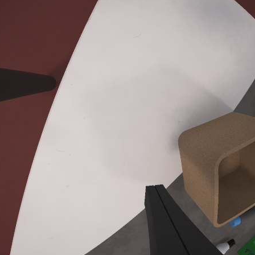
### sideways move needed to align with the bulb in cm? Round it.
17 cm to the right.

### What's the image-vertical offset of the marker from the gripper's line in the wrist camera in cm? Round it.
11 cm down.

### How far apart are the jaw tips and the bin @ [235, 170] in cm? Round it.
15 cm.

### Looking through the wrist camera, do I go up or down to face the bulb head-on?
Down.

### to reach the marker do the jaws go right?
Yes.

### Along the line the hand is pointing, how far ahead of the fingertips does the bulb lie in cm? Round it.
4 cm.

